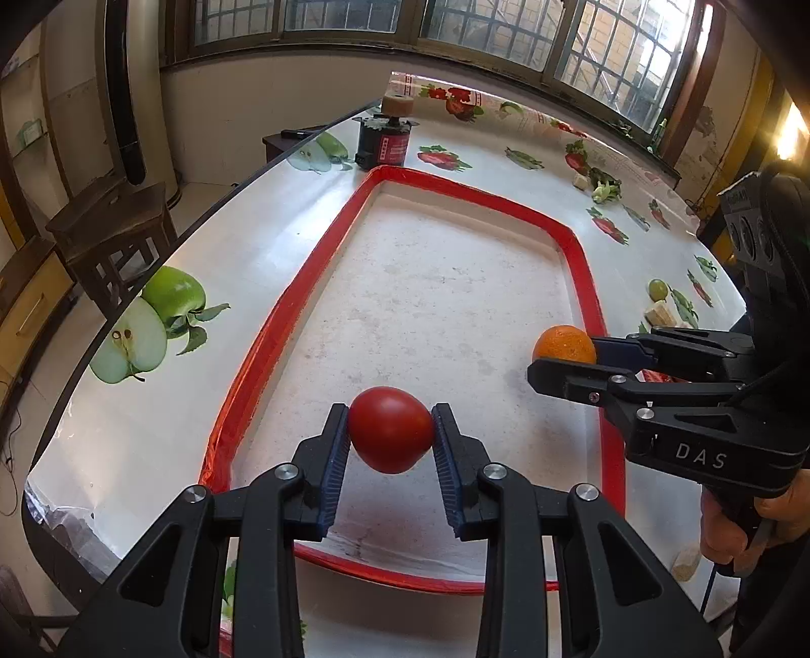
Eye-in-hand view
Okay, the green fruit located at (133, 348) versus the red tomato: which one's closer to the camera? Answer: red tomato
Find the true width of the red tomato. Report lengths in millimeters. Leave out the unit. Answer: 32
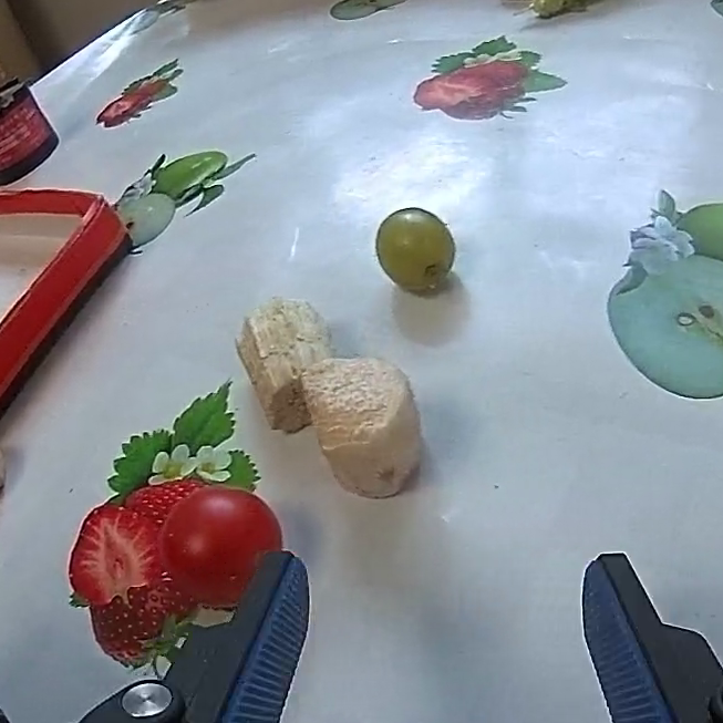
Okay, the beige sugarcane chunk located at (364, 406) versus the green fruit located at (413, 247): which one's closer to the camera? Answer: beige sugarcane chunk
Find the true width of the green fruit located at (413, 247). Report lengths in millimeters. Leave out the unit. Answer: 27
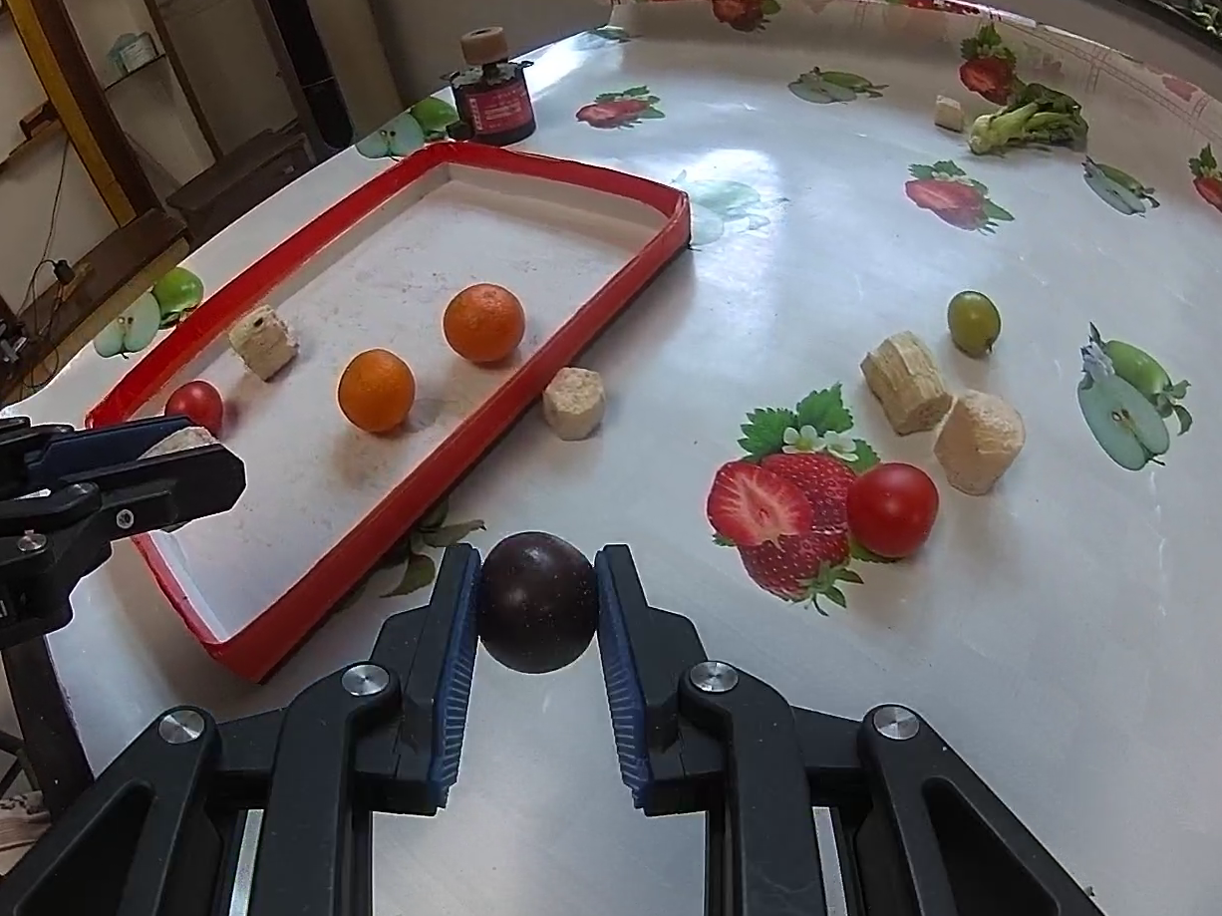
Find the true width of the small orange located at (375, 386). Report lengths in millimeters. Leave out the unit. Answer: 33
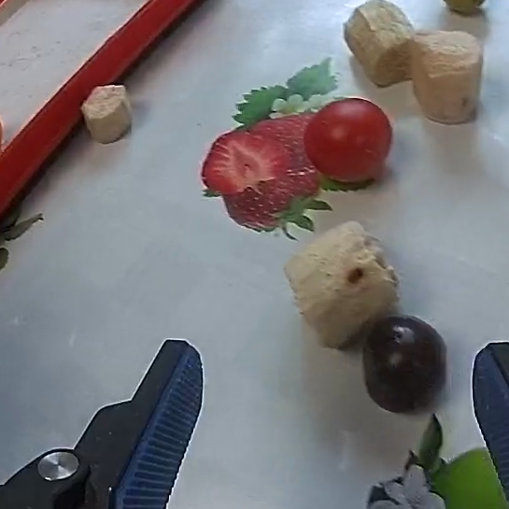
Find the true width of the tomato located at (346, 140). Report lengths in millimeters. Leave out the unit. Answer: 32
